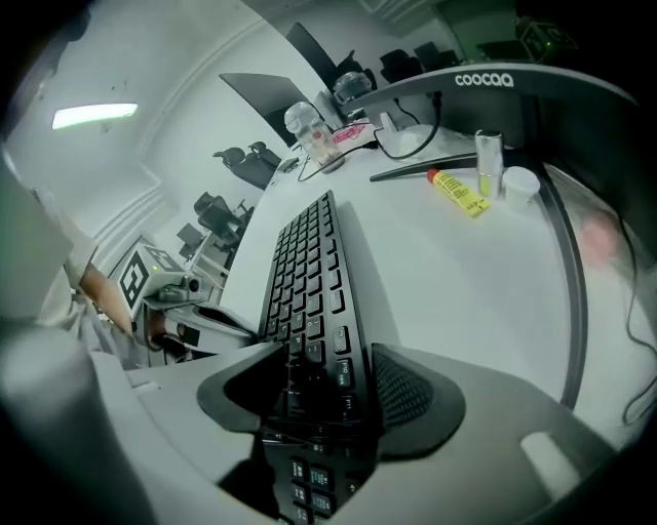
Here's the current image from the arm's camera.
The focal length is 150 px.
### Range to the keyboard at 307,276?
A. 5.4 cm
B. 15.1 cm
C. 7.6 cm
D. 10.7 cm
B.

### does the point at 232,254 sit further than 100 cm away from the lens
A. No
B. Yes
B.

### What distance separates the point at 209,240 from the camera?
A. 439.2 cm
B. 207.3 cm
B.

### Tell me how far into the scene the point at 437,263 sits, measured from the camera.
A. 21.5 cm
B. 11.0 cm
B.

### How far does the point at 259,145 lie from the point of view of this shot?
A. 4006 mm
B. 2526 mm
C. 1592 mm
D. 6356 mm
C.

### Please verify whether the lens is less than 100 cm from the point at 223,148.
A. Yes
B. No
B.

